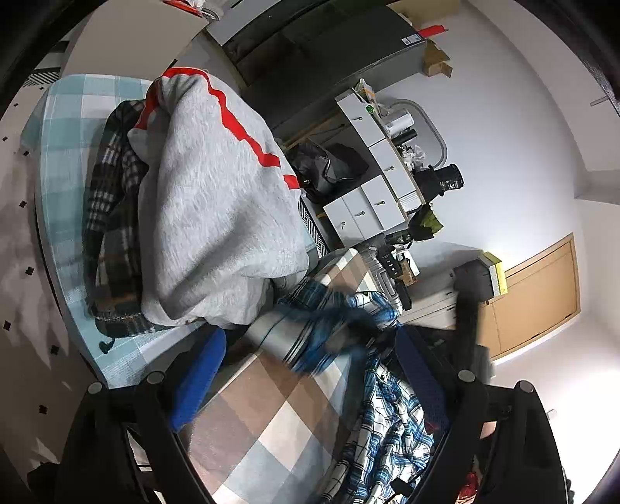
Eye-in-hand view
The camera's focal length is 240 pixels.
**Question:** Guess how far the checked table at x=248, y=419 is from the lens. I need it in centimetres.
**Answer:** 18.7cm

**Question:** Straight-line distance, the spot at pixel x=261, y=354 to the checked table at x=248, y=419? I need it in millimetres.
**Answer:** 73mm

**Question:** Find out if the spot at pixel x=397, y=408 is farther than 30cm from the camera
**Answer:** yes

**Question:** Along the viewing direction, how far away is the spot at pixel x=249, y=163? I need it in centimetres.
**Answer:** 17.8cm

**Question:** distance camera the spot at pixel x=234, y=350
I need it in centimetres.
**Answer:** 24.4cm

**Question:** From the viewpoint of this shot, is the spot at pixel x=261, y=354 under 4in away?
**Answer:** no

